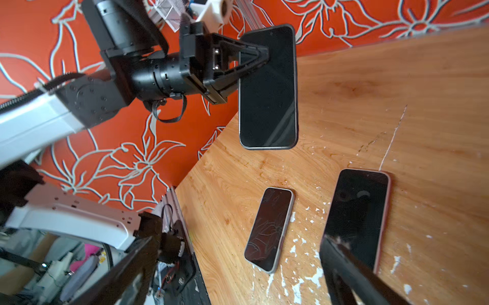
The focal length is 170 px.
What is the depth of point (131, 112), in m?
0.614
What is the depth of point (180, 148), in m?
0.734
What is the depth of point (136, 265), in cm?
7.6
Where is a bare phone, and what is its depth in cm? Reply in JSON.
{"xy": [265, 242], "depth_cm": 33.5}
